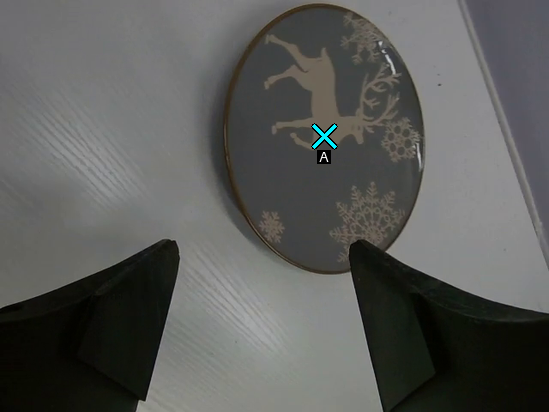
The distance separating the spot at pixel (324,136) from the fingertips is 6.1 in.
